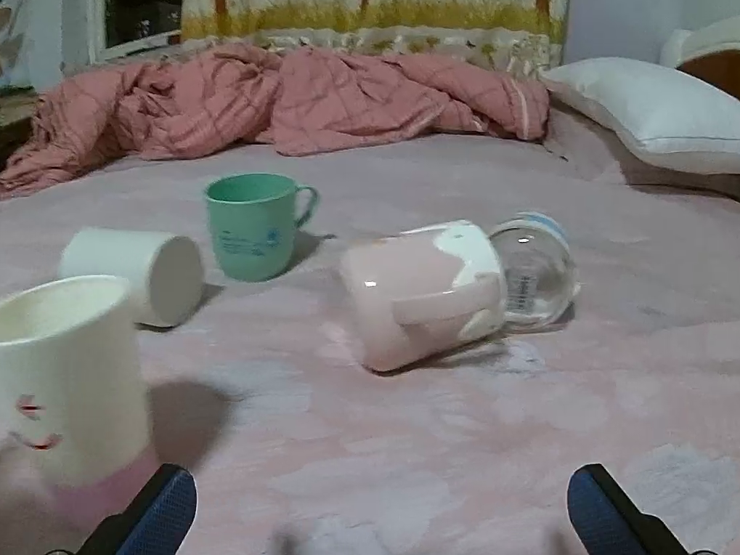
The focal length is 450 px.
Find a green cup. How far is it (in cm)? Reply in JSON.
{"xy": [252, 208], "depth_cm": 37.1}
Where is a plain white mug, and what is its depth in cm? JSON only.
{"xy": [159, 267], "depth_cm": 30.0}
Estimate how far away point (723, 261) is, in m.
0.46
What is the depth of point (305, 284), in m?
0.39
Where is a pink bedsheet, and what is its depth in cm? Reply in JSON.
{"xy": [308, 99], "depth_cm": 100.2}
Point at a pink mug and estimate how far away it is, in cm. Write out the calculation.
Pixel: (425, 290)
Edges: (353, 314), (502, 271)
Apparent span = √((502 - 353)² + (314 - 271)²) = 155 px
Actual span ≈ 9.5 cm
Depth = focal length · actual span / apparent span = 450 · 9.5 / 155 = 27.6 cm
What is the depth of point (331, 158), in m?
0.85
